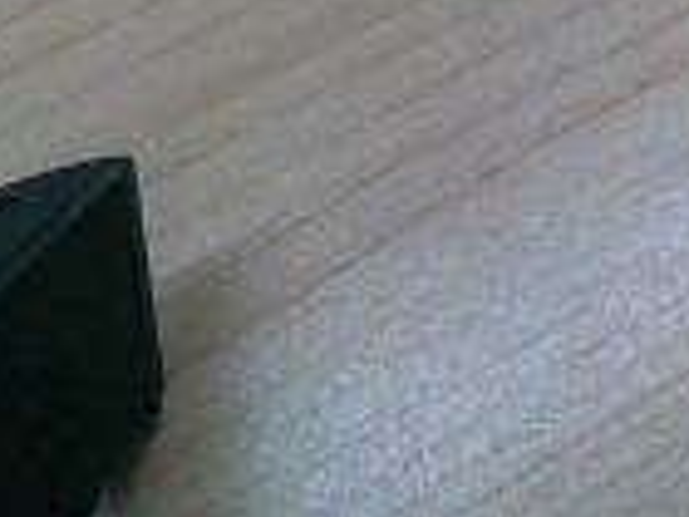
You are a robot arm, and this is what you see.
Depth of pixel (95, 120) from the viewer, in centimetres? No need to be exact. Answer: 13 centimetres
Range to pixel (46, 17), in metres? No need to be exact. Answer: 0.13 metres
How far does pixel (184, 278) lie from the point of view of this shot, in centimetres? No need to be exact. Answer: 12 centimetres
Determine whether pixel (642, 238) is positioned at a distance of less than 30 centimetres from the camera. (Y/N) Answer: Y
